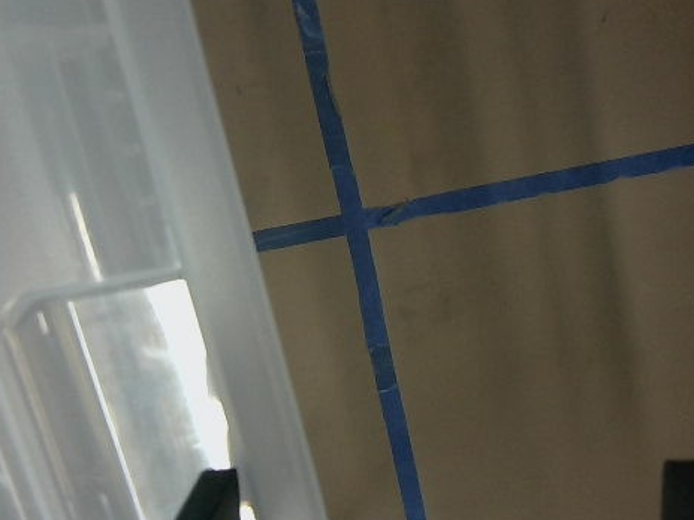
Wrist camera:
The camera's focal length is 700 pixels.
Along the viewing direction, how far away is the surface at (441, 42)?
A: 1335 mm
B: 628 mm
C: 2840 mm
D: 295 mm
D
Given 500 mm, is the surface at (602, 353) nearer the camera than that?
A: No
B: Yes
B
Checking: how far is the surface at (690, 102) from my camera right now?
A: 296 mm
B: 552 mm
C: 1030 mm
A
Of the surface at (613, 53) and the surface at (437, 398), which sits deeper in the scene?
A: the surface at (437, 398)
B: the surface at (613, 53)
A
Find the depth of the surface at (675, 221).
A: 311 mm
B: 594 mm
A
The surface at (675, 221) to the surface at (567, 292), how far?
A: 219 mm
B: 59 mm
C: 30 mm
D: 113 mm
B
